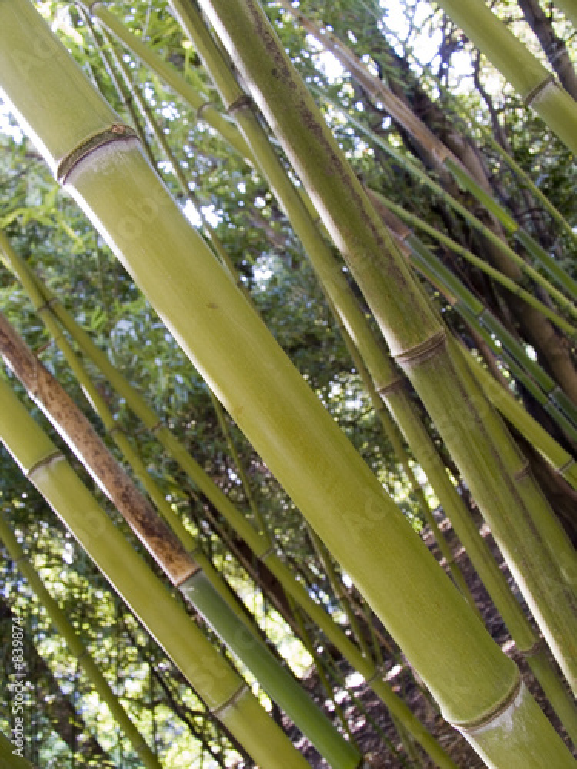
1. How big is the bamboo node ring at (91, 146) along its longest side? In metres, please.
0.078
